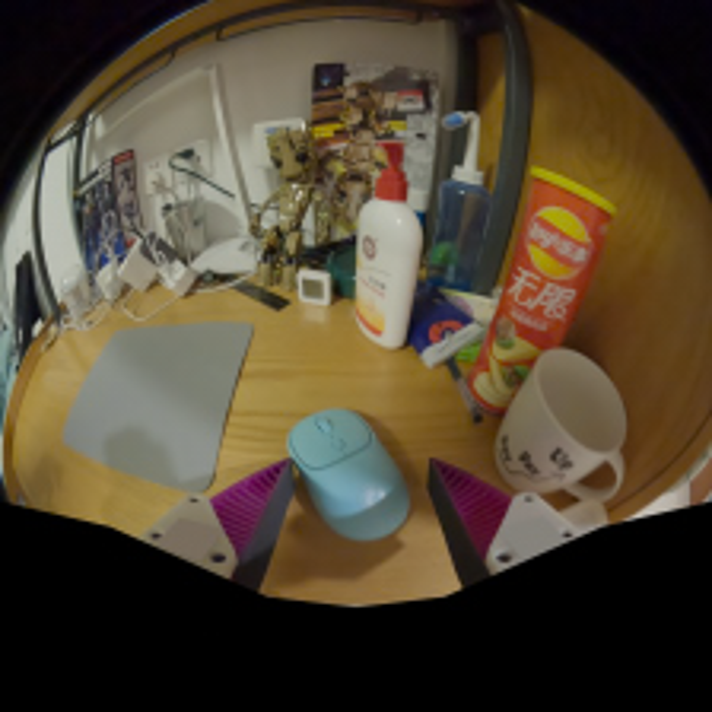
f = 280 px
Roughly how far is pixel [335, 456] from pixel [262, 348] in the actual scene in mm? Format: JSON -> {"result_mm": 166}
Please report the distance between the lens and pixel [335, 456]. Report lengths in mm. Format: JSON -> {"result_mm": 178}
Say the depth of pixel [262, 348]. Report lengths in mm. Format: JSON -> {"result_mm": 295}
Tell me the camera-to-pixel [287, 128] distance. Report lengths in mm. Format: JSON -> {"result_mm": 272}
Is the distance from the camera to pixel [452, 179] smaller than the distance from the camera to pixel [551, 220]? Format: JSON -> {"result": false}
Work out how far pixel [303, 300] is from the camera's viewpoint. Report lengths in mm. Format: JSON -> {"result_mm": 356}
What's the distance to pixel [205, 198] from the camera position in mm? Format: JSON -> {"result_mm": 423}
